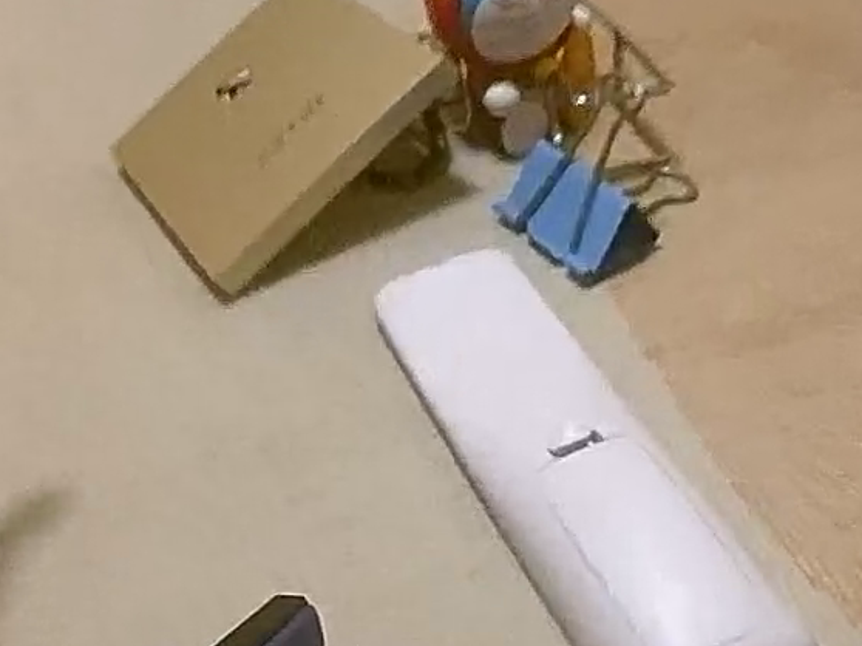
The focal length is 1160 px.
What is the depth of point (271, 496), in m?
0.252
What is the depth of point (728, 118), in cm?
36.1
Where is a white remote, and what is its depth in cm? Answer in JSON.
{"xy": [683, 635], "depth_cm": 20.5}
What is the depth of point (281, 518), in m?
0.247
